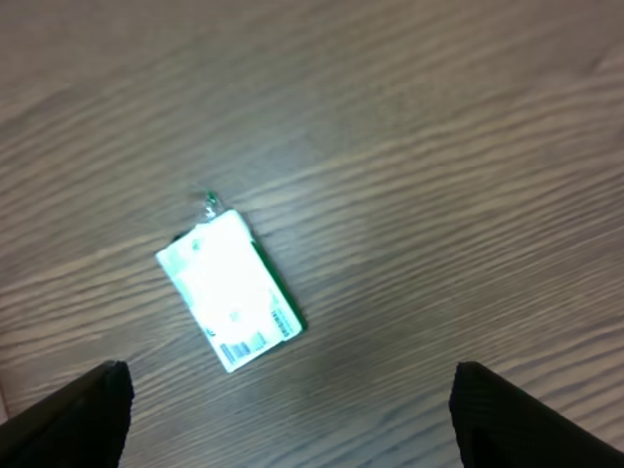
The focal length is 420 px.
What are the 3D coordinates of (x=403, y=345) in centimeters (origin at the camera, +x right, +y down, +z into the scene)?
(5.9, 7.3, 28.0)

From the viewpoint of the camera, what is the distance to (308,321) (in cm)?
27.8

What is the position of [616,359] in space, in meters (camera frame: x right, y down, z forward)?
(0.197, 0.081, 0.285)

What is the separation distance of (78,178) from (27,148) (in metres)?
0.04

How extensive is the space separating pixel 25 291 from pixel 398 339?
252mm

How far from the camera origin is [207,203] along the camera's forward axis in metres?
0.28

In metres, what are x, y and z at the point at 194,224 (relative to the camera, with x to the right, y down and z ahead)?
(-0.080, -0.007, 0.281)

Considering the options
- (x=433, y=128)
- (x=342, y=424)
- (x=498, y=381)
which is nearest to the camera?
(x=498, y=381)

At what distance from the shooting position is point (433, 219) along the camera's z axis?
0.946 ft

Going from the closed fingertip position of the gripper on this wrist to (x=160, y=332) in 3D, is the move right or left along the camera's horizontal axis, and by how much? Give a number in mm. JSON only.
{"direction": "left", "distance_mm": 94}

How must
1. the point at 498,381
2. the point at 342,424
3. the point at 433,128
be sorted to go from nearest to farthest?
the point at 498,381 < the point at 342,424 < the point at 433,128

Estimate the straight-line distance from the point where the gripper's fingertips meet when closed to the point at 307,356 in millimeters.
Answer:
187

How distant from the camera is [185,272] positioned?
25.1 cm

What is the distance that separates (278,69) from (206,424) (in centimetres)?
24.4

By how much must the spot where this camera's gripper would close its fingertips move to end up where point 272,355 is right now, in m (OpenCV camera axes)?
(-0.020, 0.045, 0.180)

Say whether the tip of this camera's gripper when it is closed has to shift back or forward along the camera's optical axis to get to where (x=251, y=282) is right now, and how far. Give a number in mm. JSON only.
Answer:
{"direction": "forward", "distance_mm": 158}

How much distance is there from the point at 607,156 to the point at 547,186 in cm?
4.7

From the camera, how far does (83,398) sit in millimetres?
74

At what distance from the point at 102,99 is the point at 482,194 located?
272 millimetres

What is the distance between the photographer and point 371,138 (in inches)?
11.49

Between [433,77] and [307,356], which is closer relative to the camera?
[307,356]

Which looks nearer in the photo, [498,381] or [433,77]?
[498,381]

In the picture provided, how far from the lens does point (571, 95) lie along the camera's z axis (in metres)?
0.30

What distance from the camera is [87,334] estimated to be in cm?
27.1

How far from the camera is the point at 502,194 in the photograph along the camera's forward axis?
29.2cm

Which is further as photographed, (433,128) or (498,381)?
(433,128)
